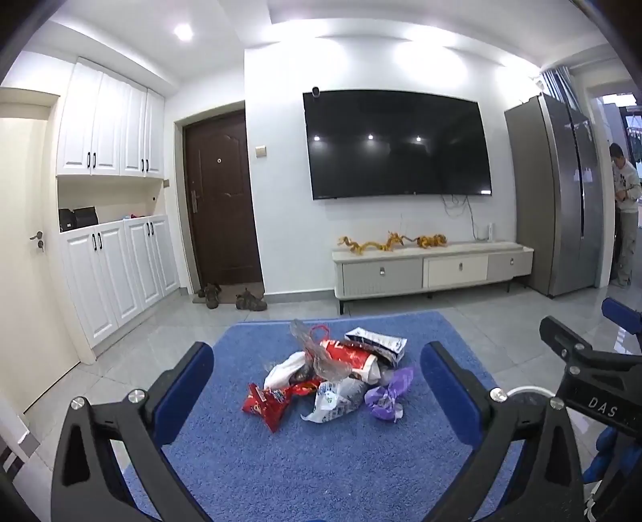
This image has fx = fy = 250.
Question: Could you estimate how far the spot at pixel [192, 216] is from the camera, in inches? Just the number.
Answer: 98.8

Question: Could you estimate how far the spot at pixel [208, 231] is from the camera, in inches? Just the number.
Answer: 100.2

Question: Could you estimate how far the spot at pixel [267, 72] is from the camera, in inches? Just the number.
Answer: 60.6

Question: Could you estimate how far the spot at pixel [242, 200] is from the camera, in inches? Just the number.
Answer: 96.0

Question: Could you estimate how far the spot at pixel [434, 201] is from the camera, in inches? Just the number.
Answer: 69.6

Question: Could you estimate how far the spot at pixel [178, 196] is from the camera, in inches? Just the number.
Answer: 89.1

